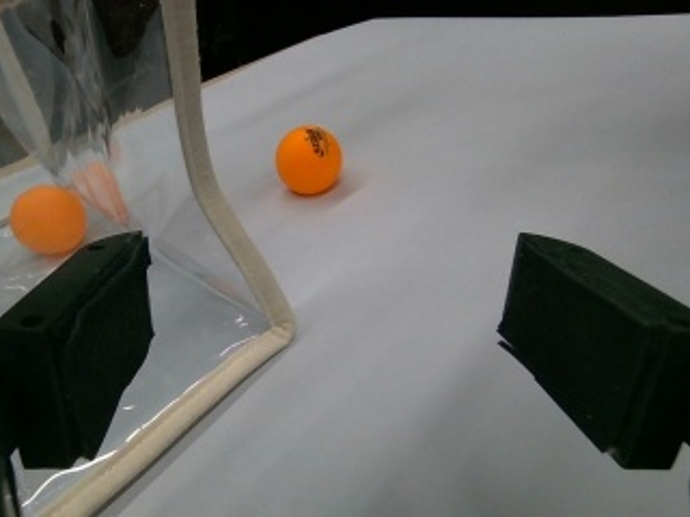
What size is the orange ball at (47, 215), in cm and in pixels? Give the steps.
Physical size ≈ 3.8 cm
Endpoints: (47, 186), (47, 253)
Size in the image = 253 - 186 = 67 px
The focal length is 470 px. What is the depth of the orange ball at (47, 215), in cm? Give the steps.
Depth = focal length · physical size / size in the image = 470 · 3.8 / 67 = 26.7 cm
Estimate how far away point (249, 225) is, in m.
0.269
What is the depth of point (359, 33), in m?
0.610
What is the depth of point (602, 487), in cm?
12.9
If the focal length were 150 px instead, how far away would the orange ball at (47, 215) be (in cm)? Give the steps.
Depth = focal length · physical size / size in the image = 150 · 3.8 / 67 = 8.5 cm
